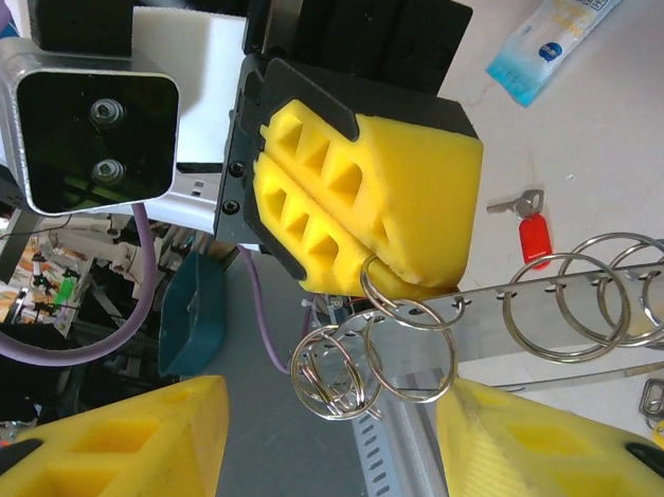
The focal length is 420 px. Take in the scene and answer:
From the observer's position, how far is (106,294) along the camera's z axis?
2.95 m

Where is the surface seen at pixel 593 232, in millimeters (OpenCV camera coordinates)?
(189, -12, 300)

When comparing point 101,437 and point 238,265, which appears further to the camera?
point 238,265

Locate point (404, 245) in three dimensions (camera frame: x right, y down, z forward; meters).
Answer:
(0.015, -0.001, 0.088)

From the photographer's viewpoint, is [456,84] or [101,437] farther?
[456,84]

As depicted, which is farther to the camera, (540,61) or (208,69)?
(540,61)

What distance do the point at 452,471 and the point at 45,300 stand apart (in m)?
3.55

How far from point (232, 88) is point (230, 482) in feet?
1.84

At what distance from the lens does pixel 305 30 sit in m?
0.13

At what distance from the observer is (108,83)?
0.11 metres

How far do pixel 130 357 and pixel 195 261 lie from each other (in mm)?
2377

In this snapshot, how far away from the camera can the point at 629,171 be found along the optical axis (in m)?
0.29

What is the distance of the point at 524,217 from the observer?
346 millimetres

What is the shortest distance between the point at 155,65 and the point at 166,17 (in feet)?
0.06

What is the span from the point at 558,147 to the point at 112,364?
308.8 centimetres

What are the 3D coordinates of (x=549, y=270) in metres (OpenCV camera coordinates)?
(0.165, 0.016, 0.316)

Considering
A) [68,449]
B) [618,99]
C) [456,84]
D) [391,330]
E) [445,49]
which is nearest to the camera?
[68,449]

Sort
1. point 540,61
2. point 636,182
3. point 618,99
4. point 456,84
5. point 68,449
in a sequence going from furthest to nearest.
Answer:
point 456,84 → point 540,61 → point 618,99 → point 636,182 → point 68,449

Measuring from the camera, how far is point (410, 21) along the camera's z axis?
0.423ft

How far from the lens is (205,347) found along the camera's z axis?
69.2cm

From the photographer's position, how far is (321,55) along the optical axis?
0.436 ft

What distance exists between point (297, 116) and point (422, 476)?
1.075ft

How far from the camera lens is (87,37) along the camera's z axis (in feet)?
0.35
